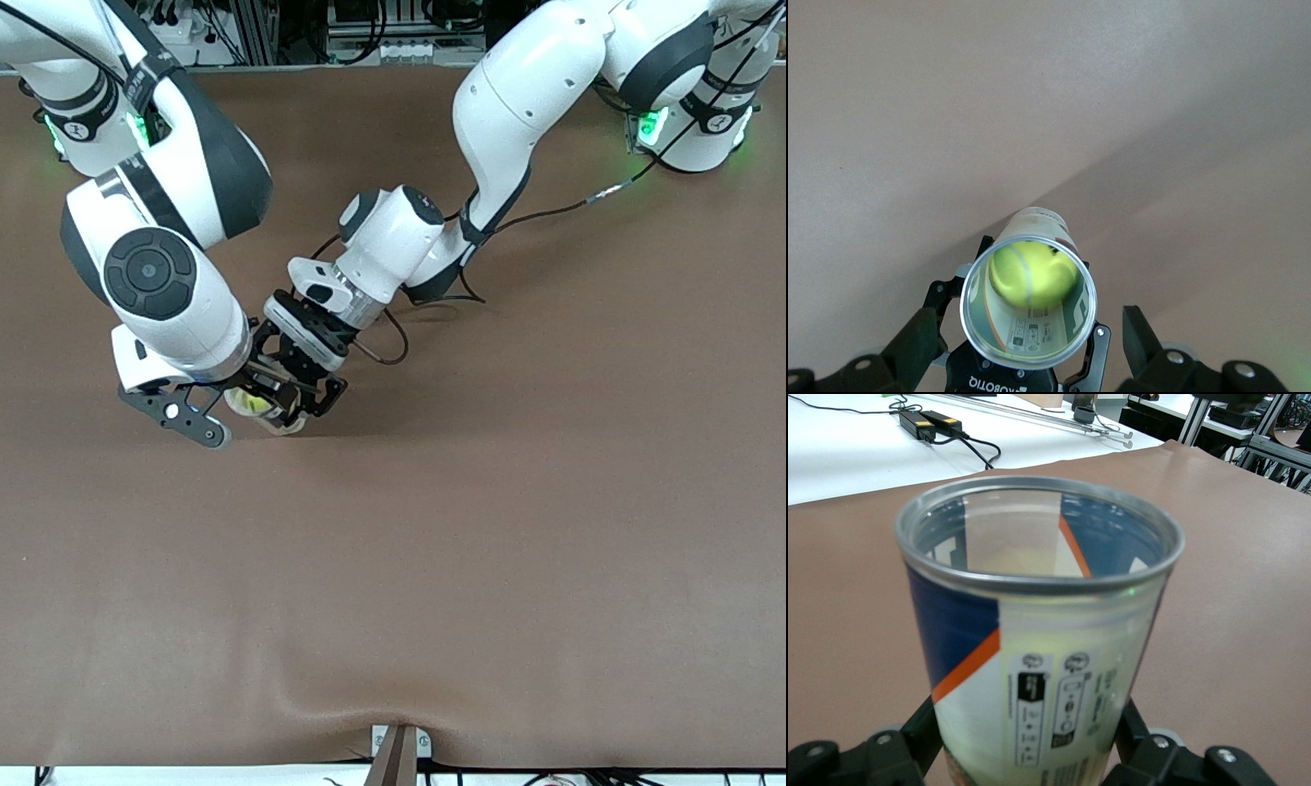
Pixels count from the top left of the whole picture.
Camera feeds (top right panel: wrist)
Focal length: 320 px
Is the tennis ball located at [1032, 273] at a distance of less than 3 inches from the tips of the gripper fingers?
yes
